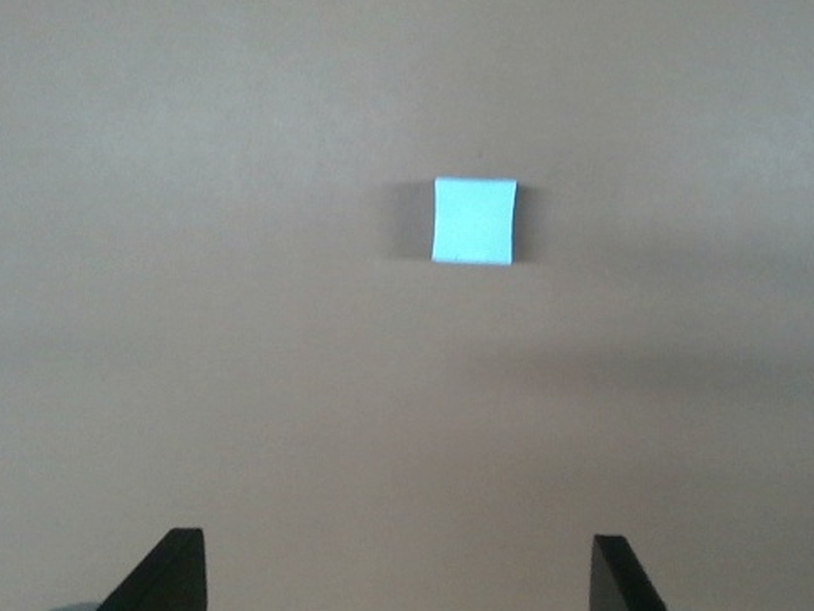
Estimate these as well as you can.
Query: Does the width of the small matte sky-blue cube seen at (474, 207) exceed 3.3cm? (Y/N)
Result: Y.
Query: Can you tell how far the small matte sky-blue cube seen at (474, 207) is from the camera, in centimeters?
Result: The camera is 48.5cm from the small matte sky-blue cube seen at (474, 207).
